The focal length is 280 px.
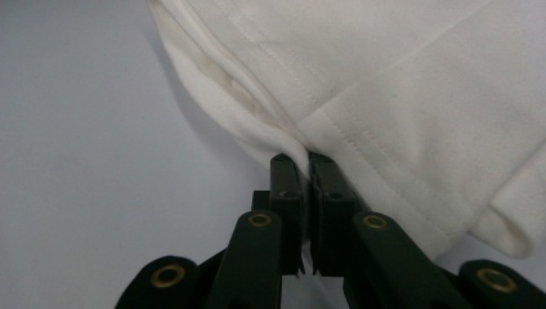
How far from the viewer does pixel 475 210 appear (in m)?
0.068

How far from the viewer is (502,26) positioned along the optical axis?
0.288 ft

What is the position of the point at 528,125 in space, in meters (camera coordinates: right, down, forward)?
(0.066, -0.007, 0.072)

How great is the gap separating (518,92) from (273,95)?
0.068 m

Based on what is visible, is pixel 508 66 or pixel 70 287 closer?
pixel 508 66

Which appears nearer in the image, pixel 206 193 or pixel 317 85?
pixel 317 85

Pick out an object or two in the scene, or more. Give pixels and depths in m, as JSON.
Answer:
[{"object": "cloth", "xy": [398, 97], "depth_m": 0.082}]

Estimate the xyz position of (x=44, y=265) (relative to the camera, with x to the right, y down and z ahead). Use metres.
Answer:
(-0.089, 0.043, 0.108)

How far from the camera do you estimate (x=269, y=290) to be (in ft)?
0.150

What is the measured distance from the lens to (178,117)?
0.126 m

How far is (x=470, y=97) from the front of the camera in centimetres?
7.8

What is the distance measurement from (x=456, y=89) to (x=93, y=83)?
152 millimetres

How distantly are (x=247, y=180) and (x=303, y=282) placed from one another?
0.038 metres

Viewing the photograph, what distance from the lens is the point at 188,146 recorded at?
0.121 metres

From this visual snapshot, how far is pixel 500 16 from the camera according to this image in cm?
9.1

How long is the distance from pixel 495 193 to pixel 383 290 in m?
0.043

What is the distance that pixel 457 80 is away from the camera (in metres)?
0.082
